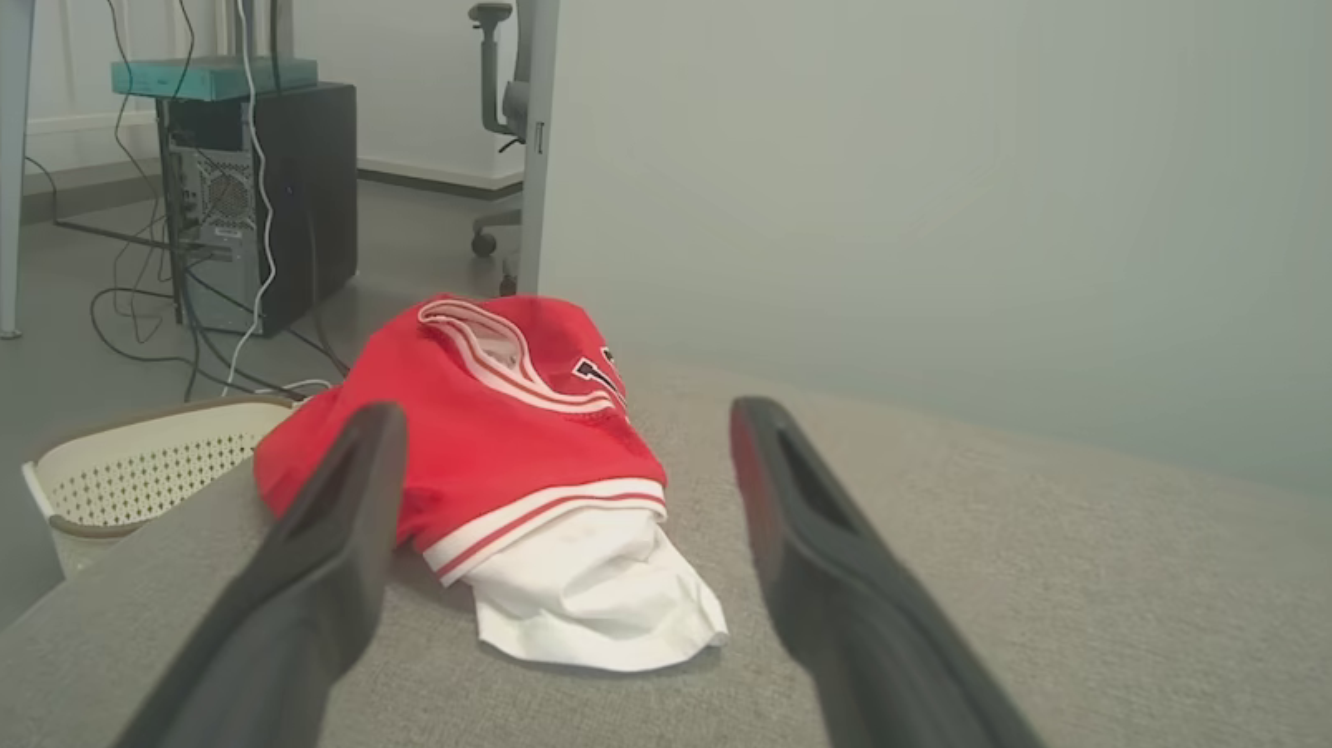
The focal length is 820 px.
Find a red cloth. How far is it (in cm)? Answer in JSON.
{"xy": [526, 450], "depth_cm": 39.2}
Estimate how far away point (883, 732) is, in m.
0.06
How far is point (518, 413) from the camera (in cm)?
42.2
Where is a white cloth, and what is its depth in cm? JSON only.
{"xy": [593, 599], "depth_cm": 32.5}
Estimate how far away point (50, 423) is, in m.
1.29
